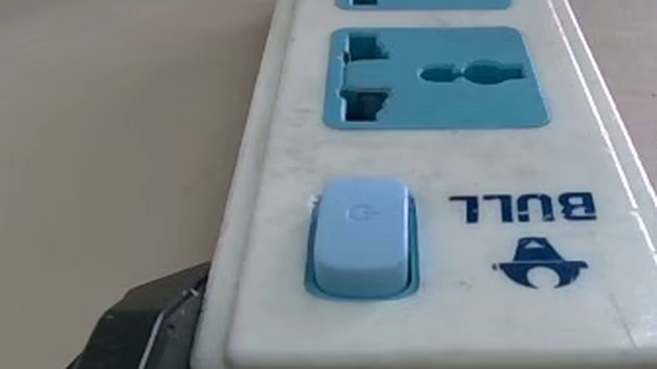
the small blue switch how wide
11 mm
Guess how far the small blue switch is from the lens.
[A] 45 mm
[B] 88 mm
B
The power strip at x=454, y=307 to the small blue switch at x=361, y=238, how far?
13 mm
